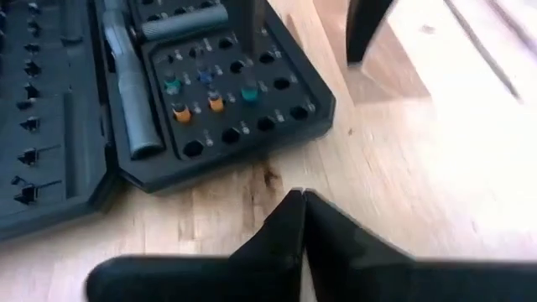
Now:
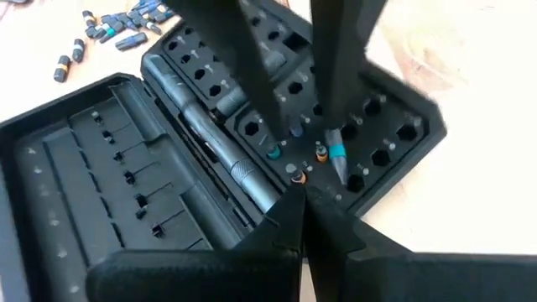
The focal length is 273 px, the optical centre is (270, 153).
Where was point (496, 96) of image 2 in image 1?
[418, 109]
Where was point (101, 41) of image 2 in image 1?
out of view
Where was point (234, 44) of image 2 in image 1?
moved
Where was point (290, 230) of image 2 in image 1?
on the gripper
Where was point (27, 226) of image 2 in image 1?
out of view
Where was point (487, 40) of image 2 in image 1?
[413, 56]
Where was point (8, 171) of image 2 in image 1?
out of view
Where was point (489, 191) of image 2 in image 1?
[407, 204]
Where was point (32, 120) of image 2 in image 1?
out of view
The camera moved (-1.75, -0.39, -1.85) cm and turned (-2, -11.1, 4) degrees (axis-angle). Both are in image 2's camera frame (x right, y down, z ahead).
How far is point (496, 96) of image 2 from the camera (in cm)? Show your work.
Same point in image 1: (418, 109)
Lens distortion: small
With the camera's turn undone = (418, 109) rotated by (2, 11.1, -4) degrees = (492, 78)
Disparity in y = 78 − 96 = -18 px
Pixels from centre = 78 − 153 = -75 px
Depth = (focal length × move down − pixels from centre × move ahead) ÷ disparity = (273 × (-0.39) − (-75) × (-1.85)) ÷ (-18) = (-106.47 − 138.75) ÷ (-18) = -245.22 ÷ (-18) = 13.6 cm
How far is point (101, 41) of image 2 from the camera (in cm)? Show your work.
Same point in image 1: out of view, so can't triangulate
Depth by eye ≈ 23.0 cm
